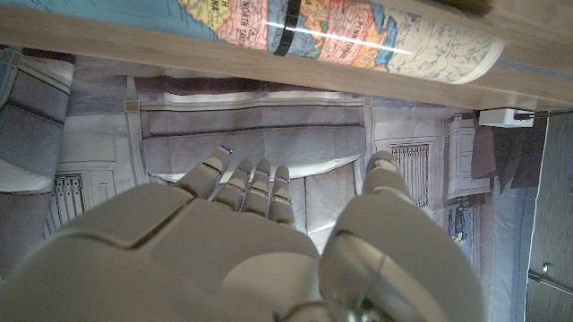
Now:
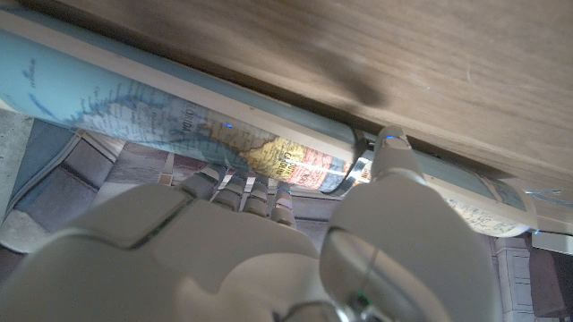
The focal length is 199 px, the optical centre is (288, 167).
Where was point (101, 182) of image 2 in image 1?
[63, 115]
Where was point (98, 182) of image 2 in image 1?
[59, 115]
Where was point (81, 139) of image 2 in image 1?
[18, 70]
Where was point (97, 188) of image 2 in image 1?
[60, 122]
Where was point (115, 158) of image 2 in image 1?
[69, 89]
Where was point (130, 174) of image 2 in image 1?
[92, 105]
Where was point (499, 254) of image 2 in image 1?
[451, 135]
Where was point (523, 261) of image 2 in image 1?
[469, 138]
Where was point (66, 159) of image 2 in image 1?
[12, 95]
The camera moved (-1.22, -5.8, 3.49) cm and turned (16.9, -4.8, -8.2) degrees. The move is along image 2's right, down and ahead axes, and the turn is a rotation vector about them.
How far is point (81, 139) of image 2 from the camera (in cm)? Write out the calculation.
Match in image 1: (18, 70)
Lens distortion: small, but non-square pixels can throw off triangulation
Estimated depth ≈ 41.8 cm
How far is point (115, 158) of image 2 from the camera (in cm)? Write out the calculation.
Match in image 1: (69, 89)
Lens distortion: small, but non-square pixels can throw off triangulation
Estimated depth ≈ 43.7 cm
